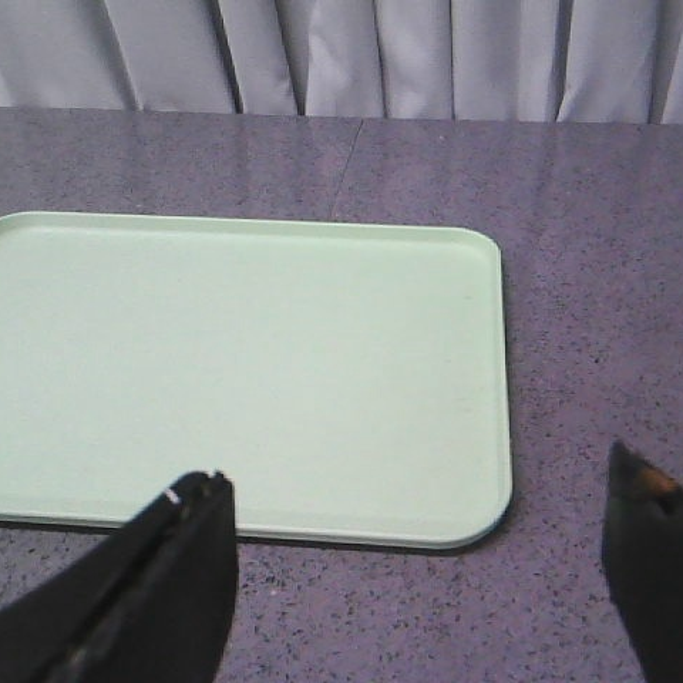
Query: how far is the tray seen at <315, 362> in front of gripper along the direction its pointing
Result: 27 cm
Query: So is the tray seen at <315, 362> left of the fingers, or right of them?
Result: left
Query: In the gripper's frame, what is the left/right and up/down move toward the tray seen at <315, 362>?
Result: left by 5 cm, down by 9 cm
